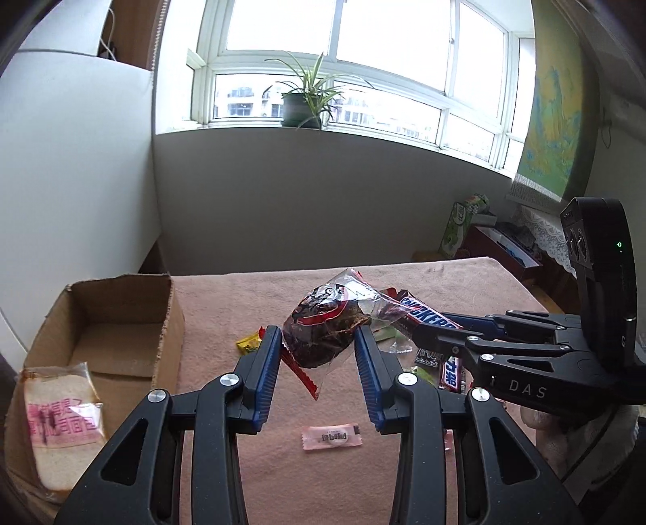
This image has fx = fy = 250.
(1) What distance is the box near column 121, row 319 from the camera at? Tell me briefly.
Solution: Roughly 229 mm.
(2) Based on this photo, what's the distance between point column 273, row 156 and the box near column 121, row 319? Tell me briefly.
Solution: 598 mm or so.
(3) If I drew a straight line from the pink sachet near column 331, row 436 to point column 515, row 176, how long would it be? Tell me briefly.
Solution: 1360 mm or so.
